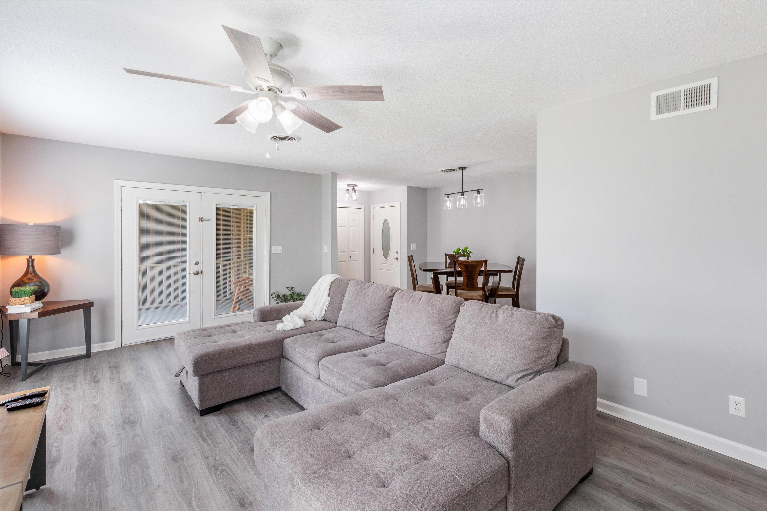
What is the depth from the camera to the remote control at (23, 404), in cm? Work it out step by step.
Opposite edges: (6, 407), (45, 399)
Actual span across the view ≈ 19.2 cm
Apparent span = √((45 - 6)² + (407 - 399)²) = 40 px
Focal length ≈ 350 px
Distance = focal length × actual span / apparent span = 350 × 19.2 / 40 = 168.0 cm
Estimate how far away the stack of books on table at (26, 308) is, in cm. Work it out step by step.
Opposite edges: (6, 309), (42, 305)
Actual span across the view ≈ 33.6 cm
Apparent span = √((42 - 6)² + (309 - 305)²) = 36 px
Distance = focal length × actual span / apparent span = 350 × 33.6 / 36 = 326.7 cm
